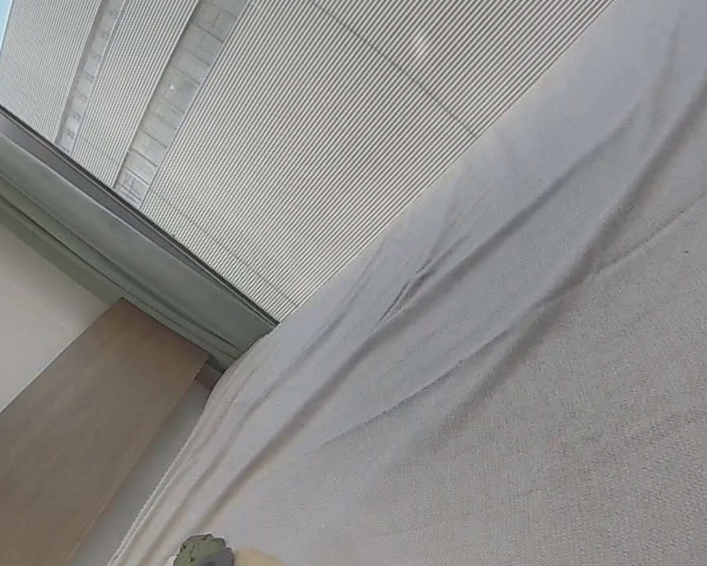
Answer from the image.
Q: What is the depth separation between the surface at (305, 86) and the surface at (328, 256), the farther of the two?
A. 14.2 inches B. 8.4 inches
A: B.
Q: Find the real distance, not the image one, between the surface at (199, 323) and the surface at (180, 69).
A. 7.7 inches B. 30.9 inches C. 3.8 inches D. 15.4 inches
A: B.
Q: The surface at (14, 133) is how far from the surface at (91, 500)?
A. 192.9 inches B. 51.7 inches C. 99.8 inches
A: B.
